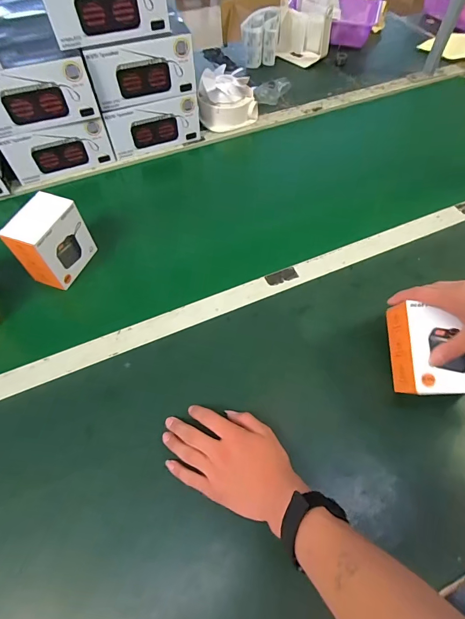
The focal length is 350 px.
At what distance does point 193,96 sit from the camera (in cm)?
69.6

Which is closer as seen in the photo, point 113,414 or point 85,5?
point 113,414

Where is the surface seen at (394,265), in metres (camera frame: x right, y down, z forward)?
(0.272, -0.074, 0.580)

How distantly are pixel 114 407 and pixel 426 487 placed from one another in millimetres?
389

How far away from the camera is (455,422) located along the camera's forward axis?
0.442 meters

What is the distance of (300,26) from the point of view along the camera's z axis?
92.8cm

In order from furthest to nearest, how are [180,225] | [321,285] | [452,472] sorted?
[180,225]
[321,285]
[452,472]

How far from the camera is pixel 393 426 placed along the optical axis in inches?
17.42

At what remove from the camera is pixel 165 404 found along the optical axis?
462mm

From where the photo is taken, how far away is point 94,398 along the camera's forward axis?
0.466m

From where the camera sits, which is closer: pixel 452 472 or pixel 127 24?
pixel 452 472

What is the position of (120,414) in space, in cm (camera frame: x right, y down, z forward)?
(-14.5, 13.7, 45.4)

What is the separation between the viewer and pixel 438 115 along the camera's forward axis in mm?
832

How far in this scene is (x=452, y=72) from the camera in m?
0.906

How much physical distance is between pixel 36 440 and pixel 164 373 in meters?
0.174

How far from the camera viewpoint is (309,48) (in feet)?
3.166

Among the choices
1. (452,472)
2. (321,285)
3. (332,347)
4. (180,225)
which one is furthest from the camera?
(180,225)

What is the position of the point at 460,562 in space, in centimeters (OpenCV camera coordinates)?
(23.5, 26.0, 36.2)

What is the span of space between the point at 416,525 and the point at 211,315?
14.13 inches

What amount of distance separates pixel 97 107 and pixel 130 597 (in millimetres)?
737

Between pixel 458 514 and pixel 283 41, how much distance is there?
3.750 ft

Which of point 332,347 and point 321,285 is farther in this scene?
point 321,285

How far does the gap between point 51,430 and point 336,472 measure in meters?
0.355
